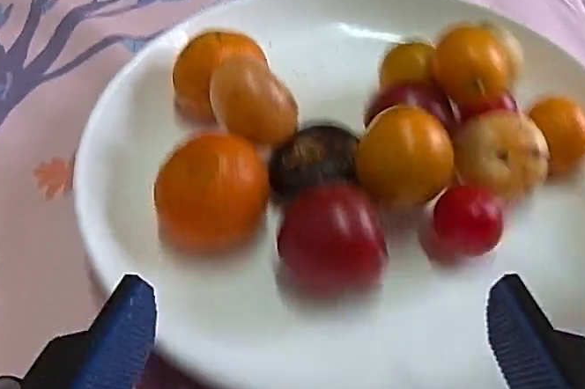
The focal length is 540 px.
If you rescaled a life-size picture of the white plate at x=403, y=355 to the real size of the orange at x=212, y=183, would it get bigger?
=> No.
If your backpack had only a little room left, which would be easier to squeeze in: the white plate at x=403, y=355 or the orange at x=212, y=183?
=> The orange.
